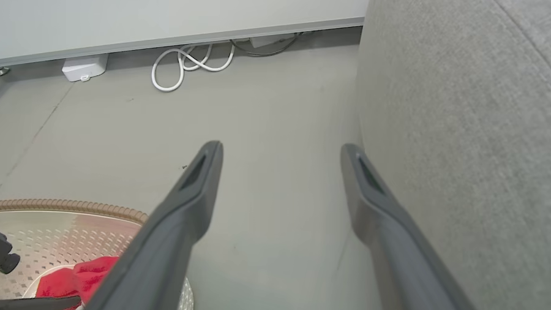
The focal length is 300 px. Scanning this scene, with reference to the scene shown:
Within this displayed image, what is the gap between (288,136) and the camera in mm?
546

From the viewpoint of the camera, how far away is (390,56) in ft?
0.80

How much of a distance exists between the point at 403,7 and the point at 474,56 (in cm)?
10.3

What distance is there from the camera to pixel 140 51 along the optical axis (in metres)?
0.78

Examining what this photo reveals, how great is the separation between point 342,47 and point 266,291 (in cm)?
54.5

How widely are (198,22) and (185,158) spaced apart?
299mm

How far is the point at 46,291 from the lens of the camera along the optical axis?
0.40 meters

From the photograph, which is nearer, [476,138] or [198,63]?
[476,138]

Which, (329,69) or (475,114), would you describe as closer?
(475,114)

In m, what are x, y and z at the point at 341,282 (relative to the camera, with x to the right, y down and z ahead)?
(0.085, 0.164, 0.391)

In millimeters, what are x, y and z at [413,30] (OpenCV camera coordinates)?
(99, -89, 206)

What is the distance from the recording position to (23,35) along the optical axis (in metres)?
0.64

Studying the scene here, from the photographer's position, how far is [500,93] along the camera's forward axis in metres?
0.13

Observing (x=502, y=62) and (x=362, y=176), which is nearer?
(x=362, y=176)

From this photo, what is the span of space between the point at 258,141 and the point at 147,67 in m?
0.39

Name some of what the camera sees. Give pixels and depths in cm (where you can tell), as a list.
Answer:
- small white box (85, 68): 71.4 cm
- white cable coil (188, 65)
- seat (537, 102): 11.4 cm

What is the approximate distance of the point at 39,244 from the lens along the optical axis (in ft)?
1.23

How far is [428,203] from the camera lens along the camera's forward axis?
0.17m
